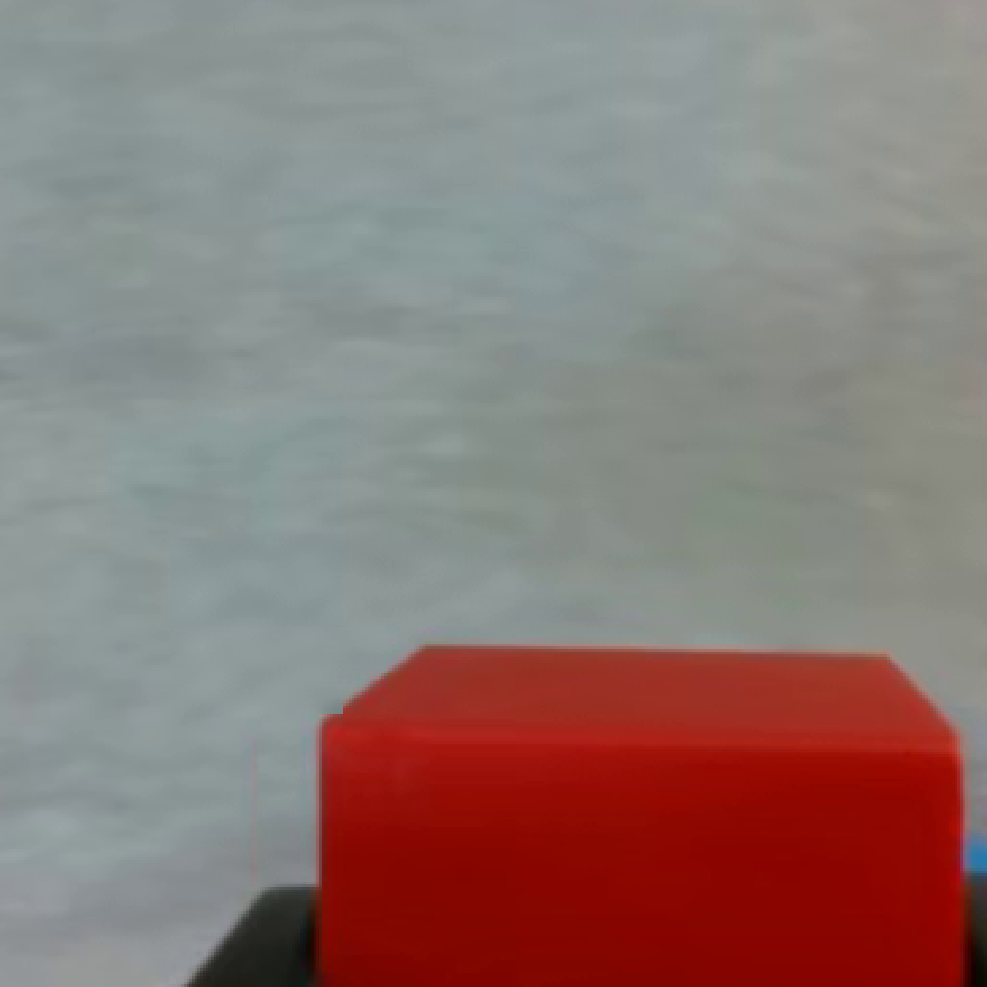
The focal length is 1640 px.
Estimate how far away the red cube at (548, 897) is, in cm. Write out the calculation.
Physical size ~ 3.9 cm
Edges: (320, 897), (961, 897)
Apparent size = 961 - 320 = 641 px
Distance = focal length * physical size / apparent size = 1640 * 3.9 / 641 = 10.0 cm
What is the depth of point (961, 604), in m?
0.334
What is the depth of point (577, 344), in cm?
33.6
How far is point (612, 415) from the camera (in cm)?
33.5
